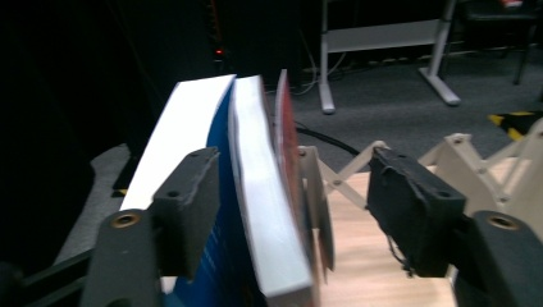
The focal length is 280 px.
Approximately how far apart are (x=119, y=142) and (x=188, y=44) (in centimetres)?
68.9

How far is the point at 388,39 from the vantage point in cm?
179.6

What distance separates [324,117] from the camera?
67.23 inches

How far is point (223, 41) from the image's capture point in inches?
76.05

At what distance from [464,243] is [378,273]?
11.74 inches

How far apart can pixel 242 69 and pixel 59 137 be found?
4.065 feet

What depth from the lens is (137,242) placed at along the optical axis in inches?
2.38

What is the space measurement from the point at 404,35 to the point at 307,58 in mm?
642

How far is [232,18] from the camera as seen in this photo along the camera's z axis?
179.2 centimetres

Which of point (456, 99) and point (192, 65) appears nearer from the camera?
point (192, 65)

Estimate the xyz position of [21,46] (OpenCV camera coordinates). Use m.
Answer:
(-0.872, -0.375, 0.966)

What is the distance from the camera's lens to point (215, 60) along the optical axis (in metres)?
1.873

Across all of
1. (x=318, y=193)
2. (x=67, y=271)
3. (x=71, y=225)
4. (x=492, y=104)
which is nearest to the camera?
(x=67, y=271)

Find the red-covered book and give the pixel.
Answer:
(265, 192)

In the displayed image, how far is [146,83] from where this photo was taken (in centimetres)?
133.3

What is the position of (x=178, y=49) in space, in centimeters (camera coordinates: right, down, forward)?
(-45.7, -51.9, 137.4)

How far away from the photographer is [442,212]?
67mm

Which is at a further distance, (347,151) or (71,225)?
(347,151)

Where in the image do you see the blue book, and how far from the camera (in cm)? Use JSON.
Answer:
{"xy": [194, 122], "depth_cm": 16.4}
